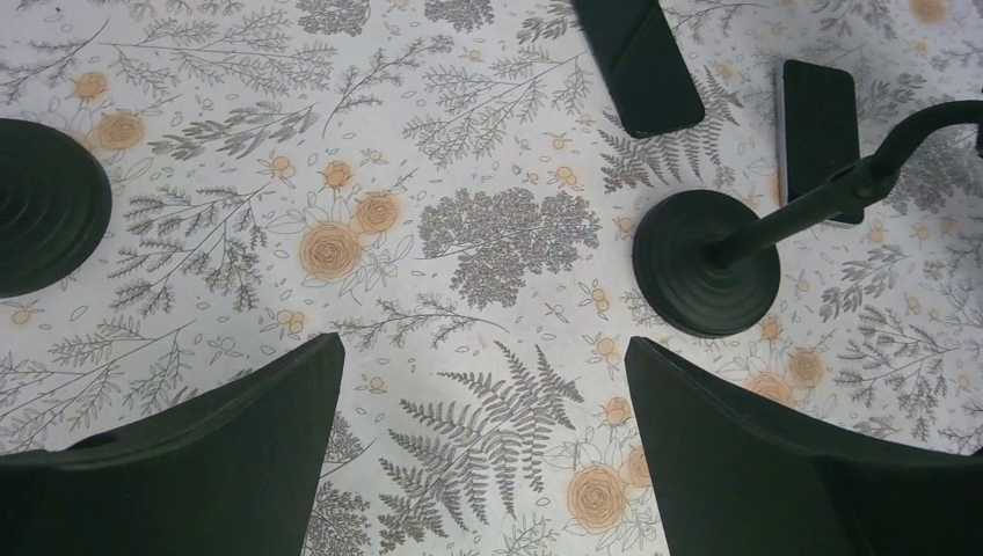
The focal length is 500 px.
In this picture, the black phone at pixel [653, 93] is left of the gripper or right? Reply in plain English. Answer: Hmm, right.
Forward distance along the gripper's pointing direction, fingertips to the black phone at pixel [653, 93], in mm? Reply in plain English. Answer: About 292 millimeters, forward only.
